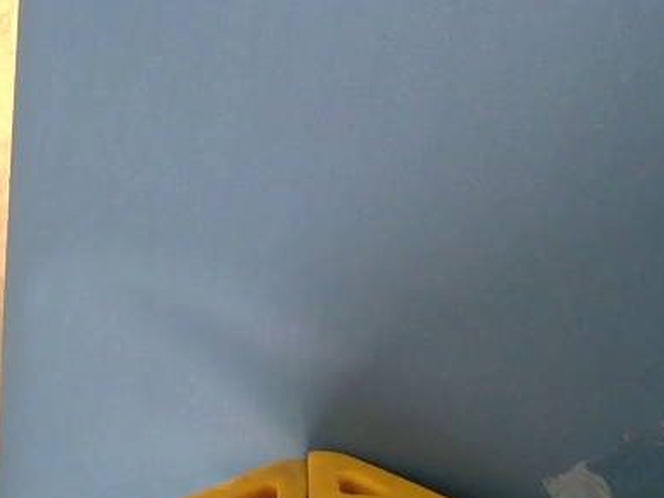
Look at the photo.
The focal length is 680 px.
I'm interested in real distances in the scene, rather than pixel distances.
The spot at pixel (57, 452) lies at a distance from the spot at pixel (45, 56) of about 7cm.
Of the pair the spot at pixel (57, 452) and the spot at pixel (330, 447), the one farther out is the spot at pixel (57, 452).
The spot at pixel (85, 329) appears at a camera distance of 11cm.
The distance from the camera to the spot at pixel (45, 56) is 11cm.
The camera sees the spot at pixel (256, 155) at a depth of 9cm.
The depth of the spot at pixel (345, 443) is 9cm.
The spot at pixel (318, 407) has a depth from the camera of 9cm.
